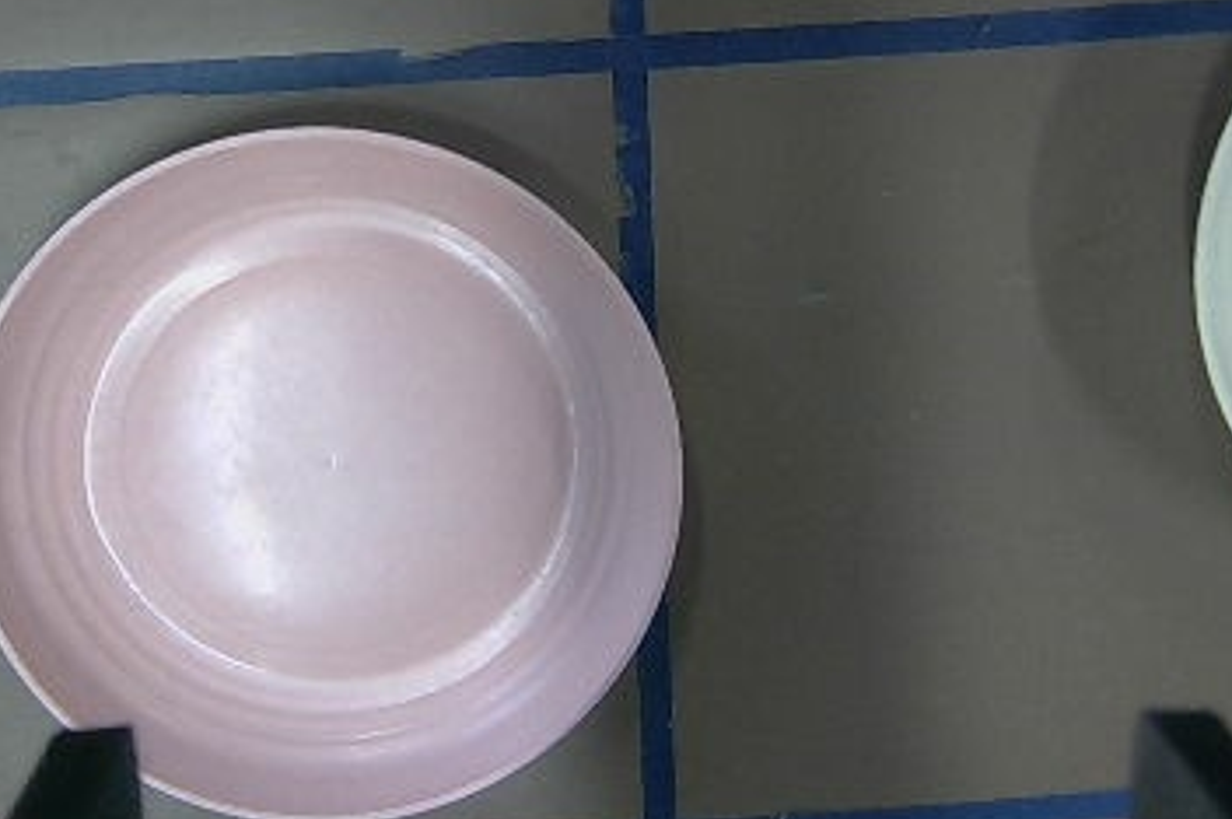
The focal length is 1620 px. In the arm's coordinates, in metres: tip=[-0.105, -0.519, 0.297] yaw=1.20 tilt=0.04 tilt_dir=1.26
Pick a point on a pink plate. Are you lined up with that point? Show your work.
Pink plate: at (316, 470)
Where the gripper would land: (512, 255)
Gap right in the picture: about -0.058 m
Gap up in the picture: about -0.062 m
Picture right, in the arm's axes = (cos(yaw), sin(yaw)) = (cos(1.20), sin(1.20)) = (0.362, 0.932)
Picture up, in the arm's axes = (-sin(yaw), cos(yaw)) = (-0.932, 0.362)
Move = gap right * picture right + gap up * picture up = -0.058 * (0.362, 0.932) + (-0.062) * (-0.932, 0.362) = (0.037, -0.077) m
Goal = tip + move = (-0.105, -0.519) + (0.037, -0.077) = (-0.068, -0.596) m
Length of the move = sqrt(0.037^2 + (-0.077)^2) = 0.085 m
Lined up (within 0.02 m)? 0.085 >= 0.02, so no
